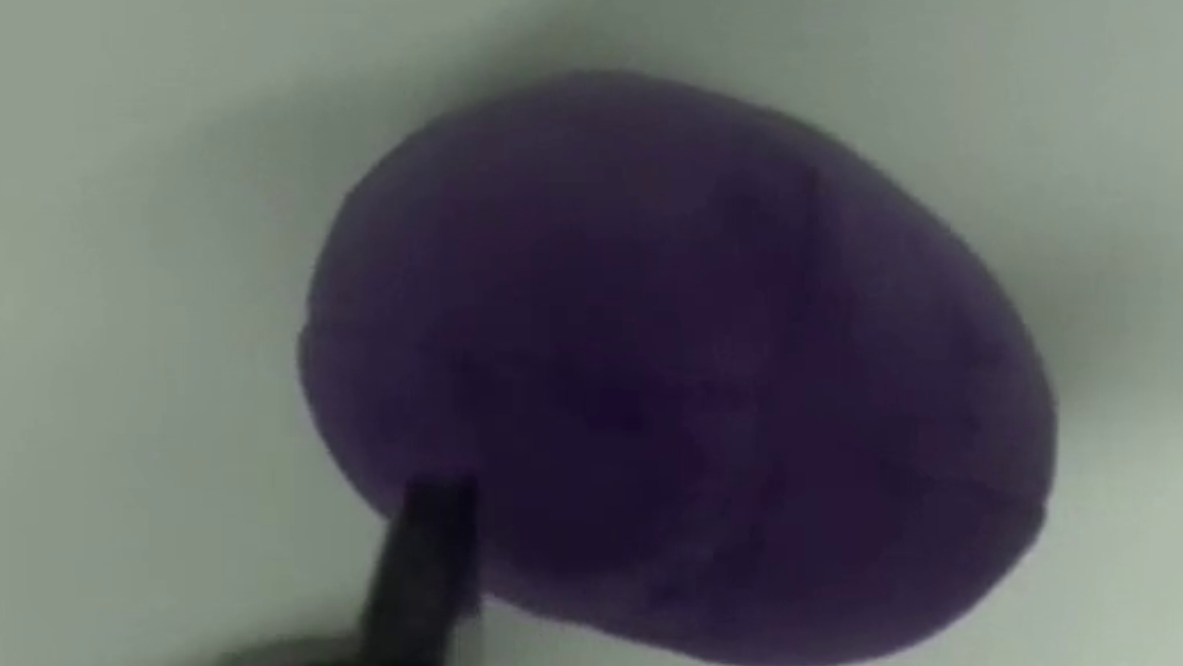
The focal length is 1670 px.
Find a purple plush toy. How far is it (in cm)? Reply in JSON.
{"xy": [650, 320], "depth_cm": 16.0}
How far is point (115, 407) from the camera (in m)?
0.23
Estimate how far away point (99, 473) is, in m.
0.23
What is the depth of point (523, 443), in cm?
16.4
